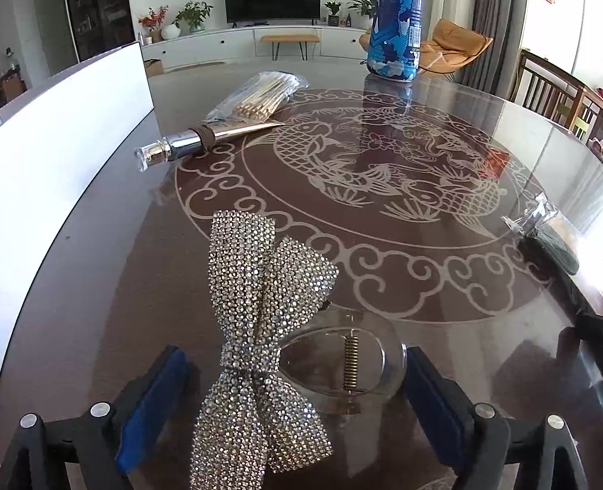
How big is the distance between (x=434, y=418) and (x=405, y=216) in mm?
132

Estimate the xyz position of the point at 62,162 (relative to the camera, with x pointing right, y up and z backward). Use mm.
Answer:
(-189, 73, -165)

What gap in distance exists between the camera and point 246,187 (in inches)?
7.64

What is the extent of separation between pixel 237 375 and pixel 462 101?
51.6 cm

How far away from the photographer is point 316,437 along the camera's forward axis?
6.9cm

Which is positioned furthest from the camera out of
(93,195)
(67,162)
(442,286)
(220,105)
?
(220,105)

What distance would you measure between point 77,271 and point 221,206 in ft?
0.349

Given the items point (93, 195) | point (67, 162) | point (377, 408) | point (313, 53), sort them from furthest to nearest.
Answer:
point (313, 53)
point (93, 195)
point (67, 162)
point (377, 408)

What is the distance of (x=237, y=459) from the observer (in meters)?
0.059

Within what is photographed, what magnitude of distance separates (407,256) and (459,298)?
0.127 ft

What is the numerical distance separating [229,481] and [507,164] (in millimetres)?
353

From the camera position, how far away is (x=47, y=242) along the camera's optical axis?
15.3cm

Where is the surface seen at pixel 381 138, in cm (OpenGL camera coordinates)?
(7.6, 10.1, -25.2)

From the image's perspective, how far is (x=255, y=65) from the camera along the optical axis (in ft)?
1.498

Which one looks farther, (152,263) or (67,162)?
(67,162)

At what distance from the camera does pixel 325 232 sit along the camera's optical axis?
166 millimetres

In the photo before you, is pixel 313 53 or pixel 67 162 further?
pixel 313 53

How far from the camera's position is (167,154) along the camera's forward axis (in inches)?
7.71

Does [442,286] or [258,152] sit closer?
[442,286]

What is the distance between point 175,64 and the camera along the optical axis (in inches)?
89.54

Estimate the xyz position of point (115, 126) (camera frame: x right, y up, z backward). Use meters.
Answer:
(-0.192, 0.130, -0.238)

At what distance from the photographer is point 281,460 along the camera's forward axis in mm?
64

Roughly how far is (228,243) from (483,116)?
1.493 feet
